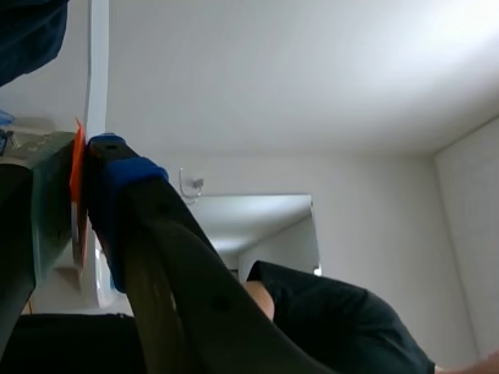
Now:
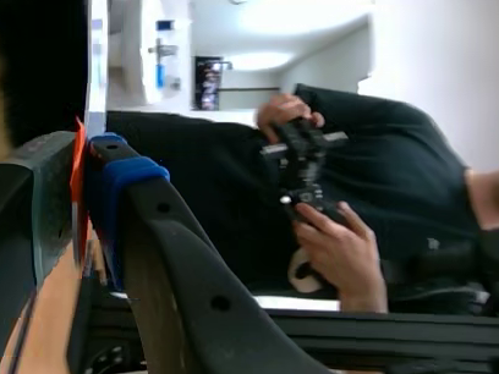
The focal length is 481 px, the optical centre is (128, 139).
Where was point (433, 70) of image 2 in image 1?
[379, 268]
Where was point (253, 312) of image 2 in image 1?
on the gripper
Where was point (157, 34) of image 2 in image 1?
hidden
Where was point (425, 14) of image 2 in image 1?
[362, 214]
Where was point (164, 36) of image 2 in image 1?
hidden
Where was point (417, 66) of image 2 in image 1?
[363, 264]
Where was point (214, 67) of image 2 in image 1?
hidden
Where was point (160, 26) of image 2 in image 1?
hidden
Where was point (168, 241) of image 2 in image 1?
on the gripper
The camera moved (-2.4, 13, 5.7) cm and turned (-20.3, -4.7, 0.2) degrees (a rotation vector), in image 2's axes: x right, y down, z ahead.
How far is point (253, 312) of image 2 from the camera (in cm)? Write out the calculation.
In image 1: it moves with the camera, so can't triangulate
Depth ≈ 6.4 cm
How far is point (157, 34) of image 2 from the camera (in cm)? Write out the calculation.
In image 1: hidden, so can't triangulate
Depth ≈ 243.8 cm
